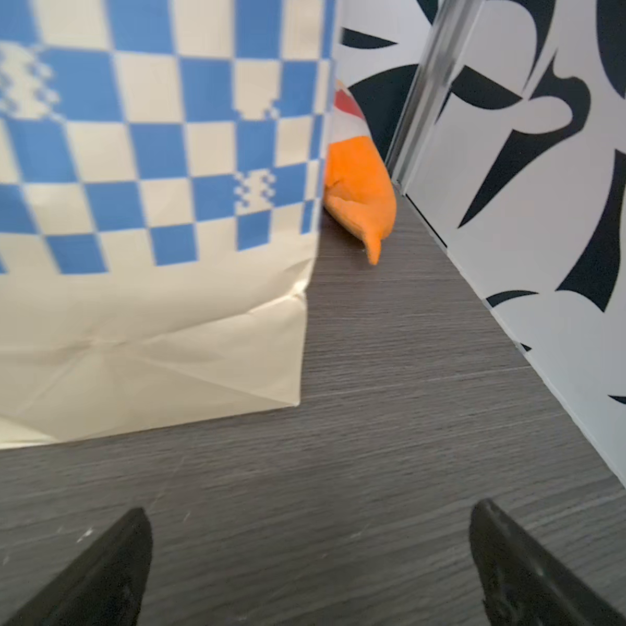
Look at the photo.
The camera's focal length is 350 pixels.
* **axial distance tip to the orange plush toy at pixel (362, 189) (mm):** 264
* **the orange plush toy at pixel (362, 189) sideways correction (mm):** right 39
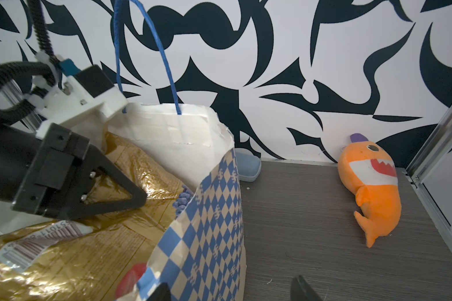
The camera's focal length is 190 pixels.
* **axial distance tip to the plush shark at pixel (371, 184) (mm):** 283
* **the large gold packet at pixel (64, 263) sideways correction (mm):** left 155
